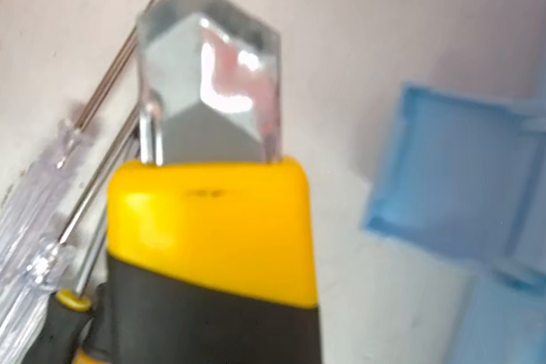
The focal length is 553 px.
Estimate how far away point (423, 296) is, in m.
0.20
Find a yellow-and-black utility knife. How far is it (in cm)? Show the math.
Position in the image: (212, 275)
Edges: (111, 321), (318, 322)
Apparent size = sqrt((318 - 111)^2 + (322 - 321)^2) = 207 px
Physical size: about 3.0 cm
Depth = focal length * physical size / apparent size = 553 * 3.0 / 207 = 8.0 cm
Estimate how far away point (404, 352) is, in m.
0.21
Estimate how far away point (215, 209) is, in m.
0.08
